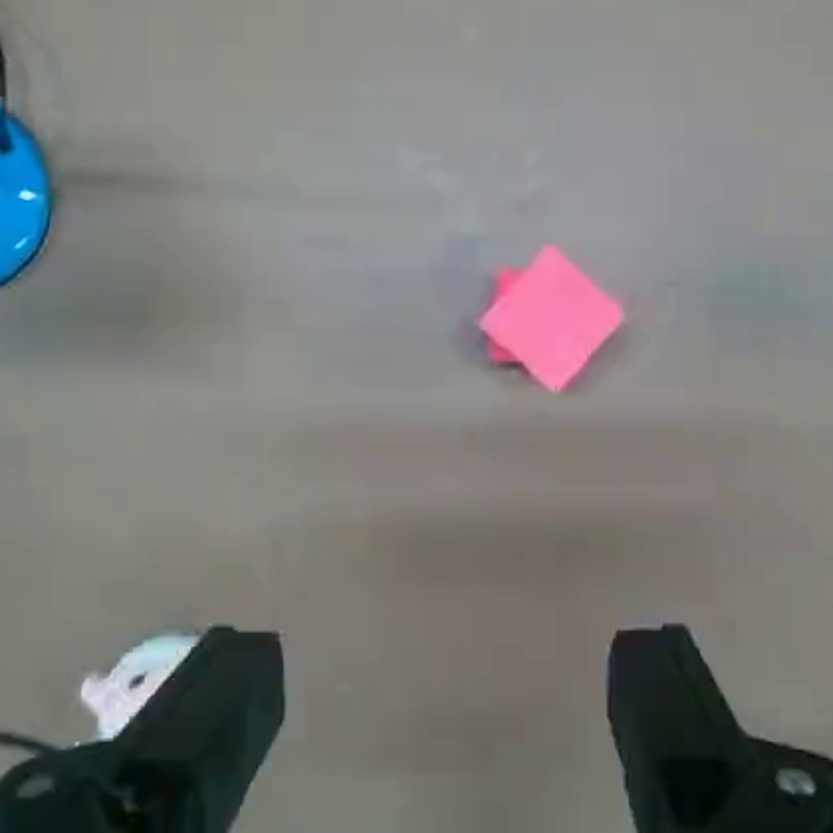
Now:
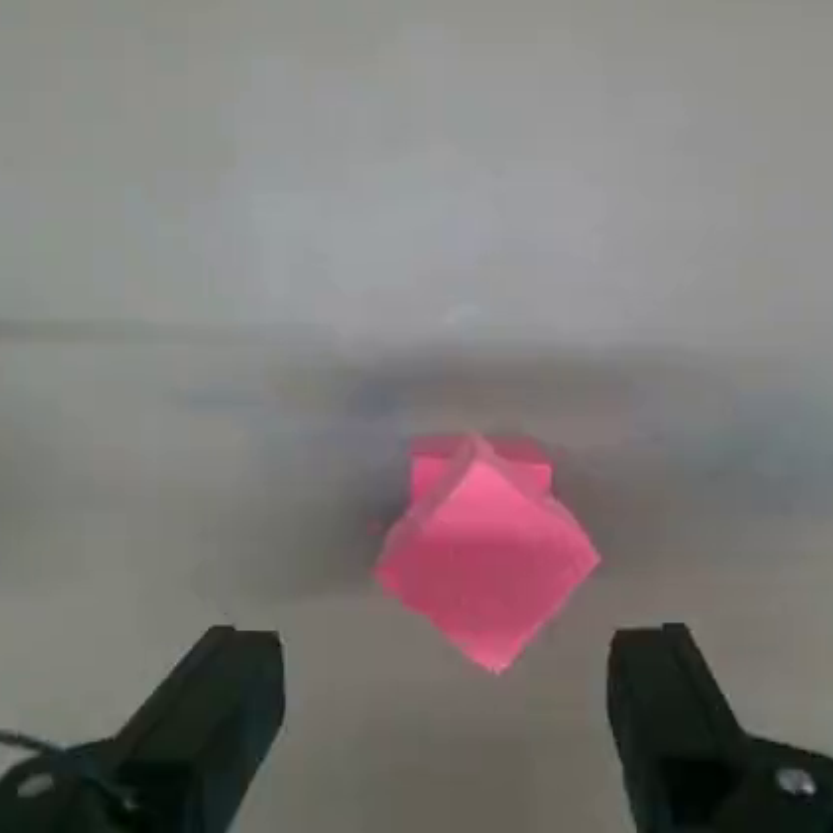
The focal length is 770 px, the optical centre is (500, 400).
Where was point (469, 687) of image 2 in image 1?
[533, 460]
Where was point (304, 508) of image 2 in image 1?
[416, 320]
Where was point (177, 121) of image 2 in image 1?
[334, 34]
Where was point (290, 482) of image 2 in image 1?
[406, 300]
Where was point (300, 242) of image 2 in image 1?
[419, 123]
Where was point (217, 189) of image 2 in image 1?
[361, 83]
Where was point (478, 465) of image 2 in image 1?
[555, 241]
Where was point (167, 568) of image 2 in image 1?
[316, 362]
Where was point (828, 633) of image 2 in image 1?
[804, 428]
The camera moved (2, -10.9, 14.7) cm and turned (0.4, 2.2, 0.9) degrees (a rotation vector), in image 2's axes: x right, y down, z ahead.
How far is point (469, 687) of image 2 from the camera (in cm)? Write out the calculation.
Match in image 1: (533, 460)
Lens distortion: small
Corrected for the turn = (533, 460) rotated by (-0.4, -2.2, -0.9) degrees = (504, 465)
Parallax in y = 465 - 687 = -222 px
Pixels from centre = 465 - 400 = 65 px
Depth = (focal length * move down - pixels from centre * move ahead) / parallax = (770 * (-10.9) - 65 * 14.7) / (-222) = (-8393 - 955.5) / (-222) = -9348.5 / (-222) = 42.1 cm
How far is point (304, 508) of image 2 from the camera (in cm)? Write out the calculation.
Match in image 1: (416, 320)
Lens distortion: small
Corrected for the turn = (416, 320) rotated by (-0.4, -2.2, -0.9) degrees = (385, 327)
Parallax in y = 327 - 508 = -181 px
Pixels from centre = 327 - 400 = -73 px
Depth = (focal length * move down - pixels from centre * move ahead) / parallax = (770 * (-10.9) - (-73) * 14.7) / (-181) = (-8393 - (-1073.1)) / (-181) = -7319.9 / (-181) = 40.4 cm
